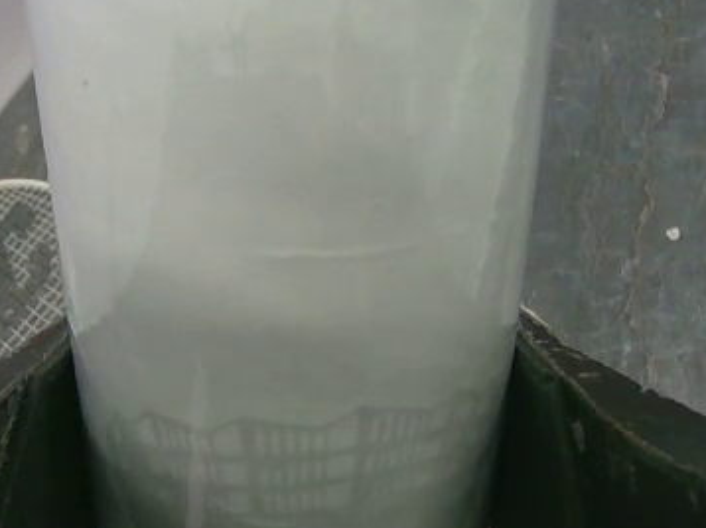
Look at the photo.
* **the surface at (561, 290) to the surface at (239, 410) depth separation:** 11.8 in
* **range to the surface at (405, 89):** 3.2 in
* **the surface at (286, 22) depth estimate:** 3.0 in
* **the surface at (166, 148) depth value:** 3.2 in
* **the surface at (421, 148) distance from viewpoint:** 3.3 in
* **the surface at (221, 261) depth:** 3.4 in
